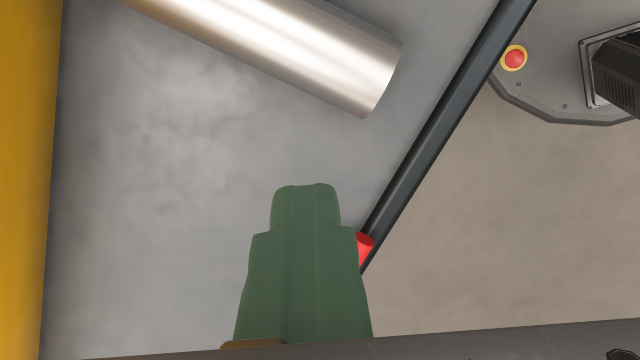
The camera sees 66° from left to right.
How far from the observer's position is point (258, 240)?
0.421ft

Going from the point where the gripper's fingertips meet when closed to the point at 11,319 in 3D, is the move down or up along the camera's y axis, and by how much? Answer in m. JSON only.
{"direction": "down", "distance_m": 0.106}

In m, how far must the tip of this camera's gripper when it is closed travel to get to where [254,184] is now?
0.245

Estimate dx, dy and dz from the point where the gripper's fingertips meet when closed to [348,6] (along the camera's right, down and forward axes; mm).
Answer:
(24, -130, 177)

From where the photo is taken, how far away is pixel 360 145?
38.3 centimetres

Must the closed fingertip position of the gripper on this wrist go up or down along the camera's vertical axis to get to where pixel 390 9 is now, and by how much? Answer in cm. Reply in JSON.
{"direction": "up", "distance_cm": 12.8}

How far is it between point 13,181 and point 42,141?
0.039 metres

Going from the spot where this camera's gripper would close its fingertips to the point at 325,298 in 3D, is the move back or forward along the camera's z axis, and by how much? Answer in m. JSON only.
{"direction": "back", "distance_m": 0.060}

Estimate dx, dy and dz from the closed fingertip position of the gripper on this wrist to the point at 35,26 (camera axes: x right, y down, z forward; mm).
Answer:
(-181, -110, 157)

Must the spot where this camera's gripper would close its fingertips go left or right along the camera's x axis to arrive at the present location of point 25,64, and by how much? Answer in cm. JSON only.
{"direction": "left", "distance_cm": 18.9}

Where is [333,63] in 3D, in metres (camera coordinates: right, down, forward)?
(0.008, -0.073, 0.308)

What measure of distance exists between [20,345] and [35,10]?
0.301m

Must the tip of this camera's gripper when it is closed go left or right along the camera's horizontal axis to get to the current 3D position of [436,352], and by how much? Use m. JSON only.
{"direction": "right", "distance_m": 0.021}

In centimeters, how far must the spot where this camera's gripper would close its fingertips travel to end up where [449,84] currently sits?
23.0

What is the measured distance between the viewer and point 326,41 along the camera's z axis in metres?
0.305

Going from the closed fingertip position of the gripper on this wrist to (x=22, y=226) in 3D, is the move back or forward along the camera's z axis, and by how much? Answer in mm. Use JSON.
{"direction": "forward", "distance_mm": 219}

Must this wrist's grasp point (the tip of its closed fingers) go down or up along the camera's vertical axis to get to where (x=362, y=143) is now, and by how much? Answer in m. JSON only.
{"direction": "up", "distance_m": 0.039}

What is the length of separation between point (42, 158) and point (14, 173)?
0.117ft

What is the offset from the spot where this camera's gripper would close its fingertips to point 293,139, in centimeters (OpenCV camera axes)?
(-1.6, -4.2, 22.1)

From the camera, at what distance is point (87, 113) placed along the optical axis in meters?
0.385
